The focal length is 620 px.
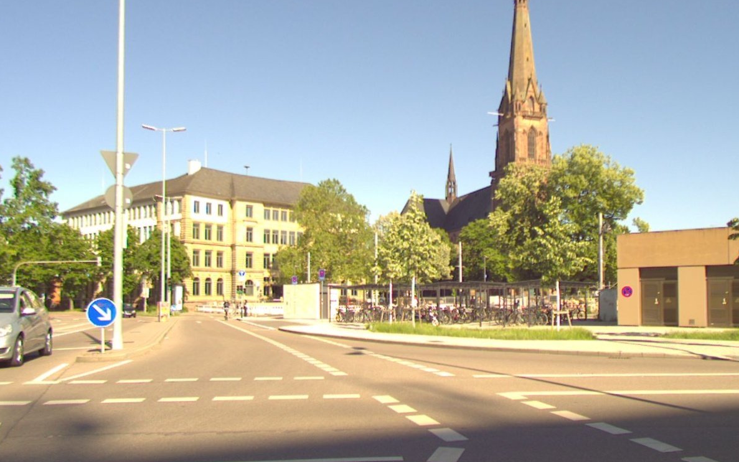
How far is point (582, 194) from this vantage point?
256ft

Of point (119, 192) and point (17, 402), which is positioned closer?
point (17, 402)

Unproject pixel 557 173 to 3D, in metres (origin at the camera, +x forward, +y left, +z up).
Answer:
(75.28, -23.08, 6.82)

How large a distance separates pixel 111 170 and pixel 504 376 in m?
10.4

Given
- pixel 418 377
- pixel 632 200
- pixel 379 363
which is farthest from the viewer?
pixel 632 200

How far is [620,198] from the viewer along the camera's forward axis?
7461cm

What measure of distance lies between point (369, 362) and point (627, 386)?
5.53 meters

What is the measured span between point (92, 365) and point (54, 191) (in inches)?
2361

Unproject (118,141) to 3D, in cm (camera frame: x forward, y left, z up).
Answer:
(1502, 582, 200)

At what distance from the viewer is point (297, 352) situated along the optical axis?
50.7ft

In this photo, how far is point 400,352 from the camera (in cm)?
1563

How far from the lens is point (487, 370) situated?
443 inches

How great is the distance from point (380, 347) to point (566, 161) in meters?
64.8

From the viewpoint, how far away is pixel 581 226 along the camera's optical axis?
74617 millimetres

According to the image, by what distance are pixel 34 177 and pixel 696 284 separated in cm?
5999

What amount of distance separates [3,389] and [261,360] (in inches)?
202

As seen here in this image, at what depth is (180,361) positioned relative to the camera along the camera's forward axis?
13.2 metres

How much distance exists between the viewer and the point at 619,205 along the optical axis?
7445 cm

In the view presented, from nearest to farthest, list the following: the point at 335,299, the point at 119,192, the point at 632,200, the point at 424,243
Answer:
1. the point at 119,192
2. the point at 424,243
3. the point at 335,299
4. the point at 632,200

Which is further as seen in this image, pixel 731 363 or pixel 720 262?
pixel 720 262

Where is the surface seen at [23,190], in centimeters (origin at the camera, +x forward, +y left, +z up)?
(6347, 3384, 369)

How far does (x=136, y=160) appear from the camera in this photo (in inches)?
607

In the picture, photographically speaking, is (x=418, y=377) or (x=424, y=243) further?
(x=424, y=243)
